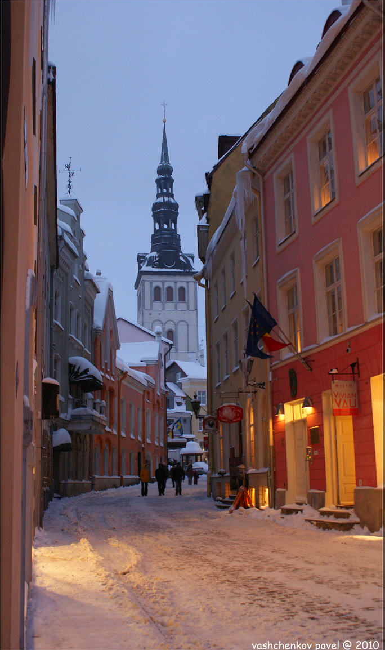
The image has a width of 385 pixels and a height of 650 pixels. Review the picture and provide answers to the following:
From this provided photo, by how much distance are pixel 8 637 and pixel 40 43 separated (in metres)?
7.14

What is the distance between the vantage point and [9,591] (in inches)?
132

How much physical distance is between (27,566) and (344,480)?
347 inches

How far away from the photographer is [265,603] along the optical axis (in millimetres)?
6217

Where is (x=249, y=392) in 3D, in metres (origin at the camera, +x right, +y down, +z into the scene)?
(1.78, 2.11, 20.65)

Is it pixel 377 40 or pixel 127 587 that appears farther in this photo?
pixel 377 40

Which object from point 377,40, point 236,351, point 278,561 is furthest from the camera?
point 236,351

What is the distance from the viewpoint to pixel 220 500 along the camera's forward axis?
73.9ft

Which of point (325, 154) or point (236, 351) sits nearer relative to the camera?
point (325, 154)

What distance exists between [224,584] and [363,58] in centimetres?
1026

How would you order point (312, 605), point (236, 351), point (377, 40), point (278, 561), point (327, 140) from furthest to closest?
point (236, 351) > point (327, 140) > point (377, 40) > point (278, 561) > point (312, 605)

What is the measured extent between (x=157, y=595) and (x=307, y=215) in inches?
434

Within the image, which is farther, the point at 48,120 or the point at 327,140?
the point at 48,120

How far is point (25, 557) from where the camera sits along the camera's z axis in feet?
18.1

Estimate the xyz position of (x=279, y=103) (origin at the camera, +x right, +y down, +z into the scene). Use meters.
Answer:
(2.19, -5.56, 16.71)

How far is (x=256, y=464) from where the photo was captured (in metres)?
19.7

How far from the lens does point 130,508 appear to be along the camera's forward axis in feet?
68.8

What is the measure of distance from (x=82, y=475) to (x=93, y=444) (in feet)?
11.5

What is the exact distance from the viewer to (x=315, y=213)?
15.3m

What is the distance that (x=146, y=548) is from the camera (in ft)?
35.0

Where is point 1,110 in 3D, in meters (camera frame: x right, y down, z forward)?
(-0.84, -0.94, 2.93)

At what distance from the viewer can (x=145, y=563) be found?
9071 millimetres

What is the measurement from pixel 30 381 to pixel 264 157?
13.5m
